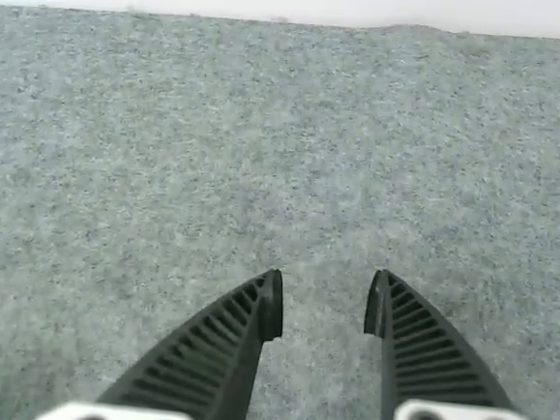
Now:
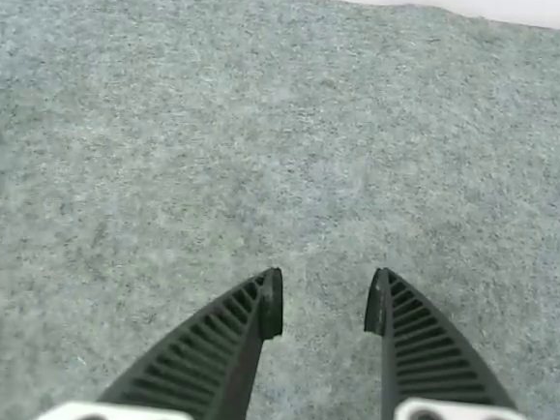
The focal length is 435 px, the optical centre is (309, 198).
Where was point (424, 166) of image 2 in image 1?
[419, 176]
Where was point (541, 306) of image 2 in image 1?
[538, 300]
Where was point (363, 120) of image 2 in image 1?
[360, 136]
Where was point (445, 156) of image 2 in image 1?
[439, 164]
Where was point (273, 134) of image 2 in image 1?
[277, 154]
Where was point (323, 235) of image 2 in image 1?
[328, 245]
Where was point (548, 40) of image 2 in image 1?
[533, 48]
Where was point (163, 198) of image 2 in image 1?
[179, 220]
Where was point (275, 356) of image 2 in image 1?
[289, 359]
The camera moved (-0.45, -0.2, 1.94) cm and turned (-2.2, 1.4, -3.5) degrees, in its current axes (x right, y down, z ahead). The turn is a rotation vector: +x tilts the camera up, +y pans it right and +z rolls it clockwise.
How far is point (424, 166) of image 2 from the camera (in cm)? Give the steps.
In image 1: (419, 176)
Lens distortion: small
Without the rotation = (419, 176) rotated by (2.2, -1.4, 3.5) degrees = (410, 166)
Disparity in x = 410 − 424 = -14 px
Pixels from centre = 410 − 309 = 101 px
Depth = (focal length × move right − pixels from centre × move ahead) / disparity = (435 × (-0.45) − 101 × 1.94) / (-14) = (-195.75 − 195.94) / (-14) = -391.69 / (-14) = 28.0 cm
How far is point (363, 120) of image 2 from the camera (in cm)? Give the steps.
In image 1: (360, 136)
Lens distortion: small
Without the rotation = (360, 136) rotated by (2.2, -1.4, 3.5) degrees = (354, 122)
Disparity in x = 354 − 363 = -9 px, too small to triangulate
Depth ≈ 29.9 cm
